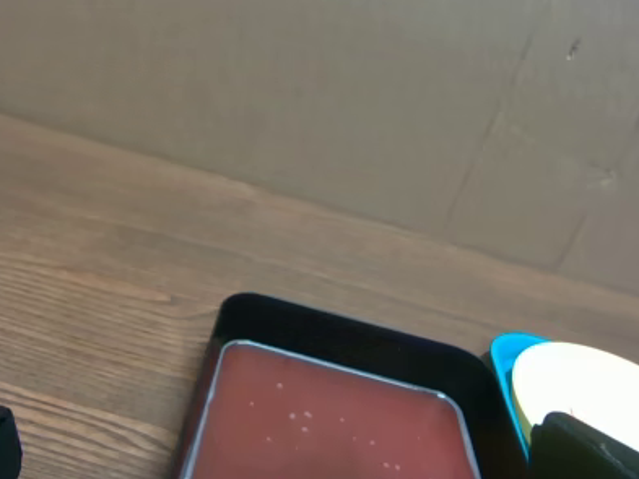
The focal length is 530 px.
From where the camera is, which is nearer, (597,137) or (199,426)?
(199,426)

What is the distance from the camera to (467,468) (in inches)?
12.97

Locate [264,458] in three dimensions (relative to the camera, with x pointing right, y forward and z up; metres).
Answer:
(-0.031, 0.288, -0.121)

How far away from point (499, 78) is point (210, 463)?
475mm

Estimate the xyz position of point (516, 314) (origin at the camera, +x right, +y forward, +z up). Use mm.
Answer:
(191, 531, -73)

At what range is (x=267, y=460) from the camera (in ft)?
0.943

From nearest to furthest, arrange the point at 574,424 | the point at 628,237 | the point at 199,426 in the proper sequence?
the point at 574,424, the point at 199,426, the point at 628,237

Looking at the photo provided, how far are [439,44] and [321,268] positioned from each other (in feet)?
0.865

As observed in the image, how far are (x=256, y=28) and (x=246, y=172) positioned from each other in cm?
16.0

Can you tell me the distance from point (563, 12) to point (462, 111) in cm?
12.8

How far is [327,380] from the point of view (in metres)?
0.357

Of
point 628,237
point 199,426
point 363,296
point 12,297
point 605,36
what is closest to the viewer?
point 199,426

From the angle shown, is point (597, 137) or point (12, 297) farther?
point (597, 137)

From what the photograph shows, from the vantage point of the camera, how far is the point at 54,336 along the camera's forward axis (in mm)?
322

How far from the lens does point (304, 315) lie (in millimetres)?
357

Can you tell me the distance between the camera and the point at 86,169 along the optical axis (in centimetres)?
53.4

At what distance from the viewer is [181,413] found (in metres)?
0.302

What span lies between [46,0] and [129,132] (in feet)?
0.528

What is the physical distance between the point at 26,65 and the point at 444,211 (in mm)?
510

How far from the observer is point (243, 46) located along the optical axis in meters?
0.562

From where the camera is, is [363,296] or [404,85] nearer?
[363,296]

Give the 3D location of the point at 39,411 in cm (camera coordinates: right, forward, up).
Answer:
(-15.2, 27.2, -9.4)

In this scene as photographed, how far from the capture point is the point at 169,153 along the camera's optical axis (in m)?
0.616
